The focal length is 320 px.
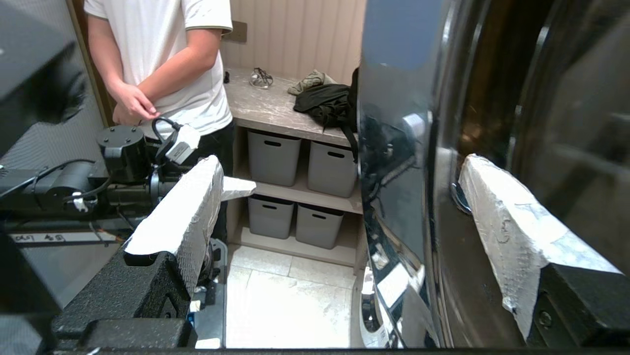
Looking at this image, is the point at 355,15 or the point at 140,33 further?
the point at 355,15

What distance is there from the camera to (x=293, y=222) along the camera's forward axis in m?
1.873

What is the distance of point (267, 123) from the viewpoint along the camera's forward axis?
1.237 meters

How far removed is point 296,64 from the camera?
1.535 meters

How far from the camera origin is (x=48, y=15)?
0.957 metres

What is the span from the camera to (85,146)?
1.160 m

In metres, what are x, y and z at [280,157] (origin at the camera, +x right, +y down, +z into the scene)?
(-0.158, -0.101, 1.421)

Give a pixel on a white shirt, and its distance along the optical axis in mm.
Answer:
(148, 46), 935 mm

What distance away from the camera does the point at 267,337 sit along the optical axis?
1496 mm

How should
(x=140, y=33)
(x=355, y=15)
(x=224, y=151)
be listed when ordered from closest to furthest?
(x=140, y=33) < (x=224, y=151) < (x=355, y=15)

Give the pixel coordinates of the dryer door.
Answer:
(393,196)

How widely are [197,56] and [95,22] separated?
0.379m

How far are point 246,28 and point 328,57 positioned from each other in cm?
39.8

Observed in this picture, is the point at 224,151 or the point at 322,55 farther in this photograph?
the point at 322,55

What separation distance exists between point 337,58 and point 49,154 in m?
1.189

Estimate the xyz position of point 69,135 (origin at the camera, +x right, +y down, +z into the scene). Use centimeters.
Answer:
(-85.2, -15.2, 108.9)

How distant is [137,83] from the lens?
971mm

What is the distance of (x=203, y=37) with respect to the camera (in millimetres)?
891

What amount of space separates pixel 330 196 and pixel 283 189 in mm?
252
